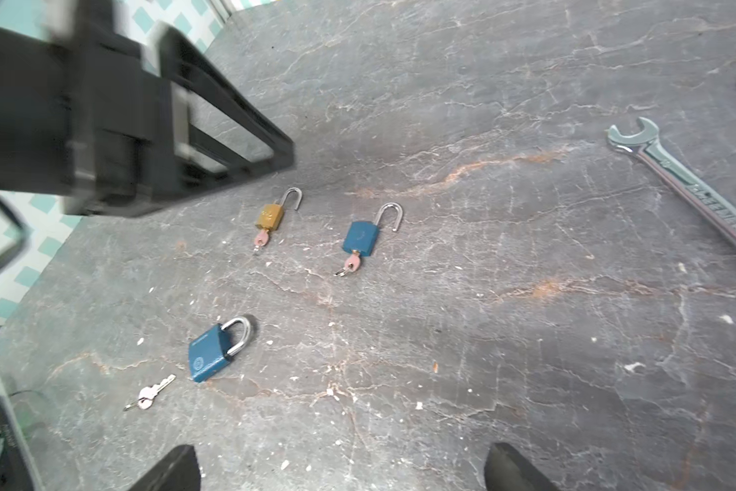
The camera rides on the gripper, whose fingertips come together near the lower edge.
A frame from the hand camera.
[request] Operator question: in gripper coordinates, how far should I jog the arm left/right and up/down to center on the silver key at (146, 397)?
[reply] Left 18.2 centimetres / down 14.9 centimetres
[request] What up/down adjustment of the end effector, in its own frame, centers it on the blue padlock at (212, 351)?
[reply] Down 9.4 centimetres
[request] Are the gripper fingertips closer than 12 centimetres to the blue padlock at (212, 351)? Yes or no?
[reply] No
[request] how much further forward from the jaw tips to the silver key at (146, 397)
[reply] 17.5 centimetres
